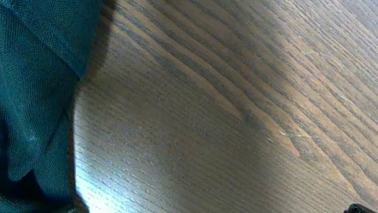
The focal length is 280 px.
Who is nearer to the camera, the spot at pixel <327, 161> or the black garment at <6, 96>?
the black garment at <6, 96>
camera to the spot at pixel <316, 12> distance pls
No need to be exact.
9 inches
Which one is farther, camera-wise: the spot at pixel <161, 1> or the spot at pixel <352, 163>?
the spot at pixel <352, 163>
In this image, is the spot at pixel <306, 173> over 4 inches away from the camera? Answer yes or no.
yes
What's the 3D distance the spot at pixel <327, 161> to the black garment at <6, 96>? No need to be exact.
9 inches
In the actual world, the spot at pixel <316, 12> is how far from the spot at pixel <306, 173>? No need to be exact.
6 inches
